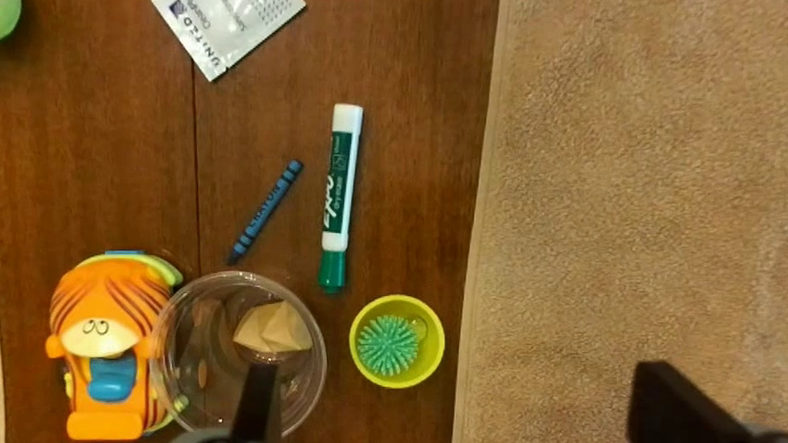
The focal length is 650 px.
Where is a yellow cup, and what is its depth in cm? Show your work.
Pixel: (405, 306)
Endpoints: (349, 341), (444, 341)
Span in pixels = 444 - 349 = 95 px
Physical span: about 5.9 cm
Distance = focal length * physical span / span in pixels = 650 * 5.9 / 95 = 40.4 cm
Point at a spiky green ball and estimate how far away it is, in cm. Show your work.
Pixel: (385, 344)
Endpoints: (360, 359), (413, 332)
Span in pixels = sqrt((413 - 360)^2 + (359 - 332)^2) = 59 px
Physical span: about 3.7 cm
Distance = focal length * physical span / span in pixels = 650 * 3.7 / 59 = 40.8 cm
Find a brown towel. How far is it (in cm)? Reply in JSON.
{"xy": [685, 242], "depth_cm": 41.0}
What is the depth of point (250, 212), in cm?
43.7
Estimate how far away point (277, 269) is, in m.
0.44
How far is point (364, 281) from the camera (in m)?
0.44
